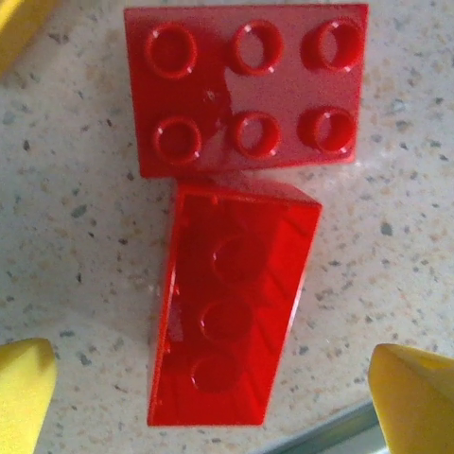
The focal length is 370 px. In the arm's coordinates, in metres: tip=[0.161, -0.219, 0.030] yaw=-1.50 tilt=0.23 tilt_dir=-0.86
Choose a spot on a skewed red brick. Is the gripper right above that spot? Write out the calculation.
Skewed red brick: at (230, 317)
Spot straight below the gripper: (209, 357)
Offset right in the picture: about 0.006 m
Offset up in the picture: about 0.011 m
Picture right, in the arm's axes = (cos(yaw), sin(yaw)) = (cos(-1.50), sin(-1.50)) = (0.071, -0.997)
Picture up, in the arm's axes = (-sin(yaw), cos(yaw)) = (0.997, 0.071)
Move = offset right * picture right + offset up * picture up = 0.006 * (0.071, -0.997) + 0.011 * (0.997, 0.071) = (0.011, -0.005) m
Goal = tip + move = (0.161, -0.219) + (0.011, -0.005) = (0.172, -0.224) m
Length of the move = sqrt(0.011^2 + (-0.005)^2) = 0.012 m
Lined up (within 0.02 m)? 0.012 < 0.02, so yes
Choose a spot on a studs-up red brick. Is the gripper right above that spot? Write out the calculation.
Studs-up red brick: at (249, 90)
Spot straight below the gripper: (209, 357)
Offset right in the picture: about 0.008 m
Offset up in the picture: about 0.065 m
Picture right, in the arm's axes = (cos(yaw), sin(yaw)) = (cos(-1.50), sin(-1.50)) = (0.071, -0.997)
Picture up, in the arm's axes = (-sin(yaw), cos(yaw)) = (0.997, 0.071)
Move = offset right * picture right + offset up * picture up = 0.008 * (0.071, -0.997) + 0.065 * (0.997, 0.071) = (0.065, -0.003) m
Goal = tip + move = (0.161, -0.219) + (0.065, -0.003) = (0.226, -0.222) m
Length of the move = sqrt(0.065^2 + (-0.003)^2) = 0.065 m
Lined up (within 0.02 m)? 0.065 >= 0.02, so no
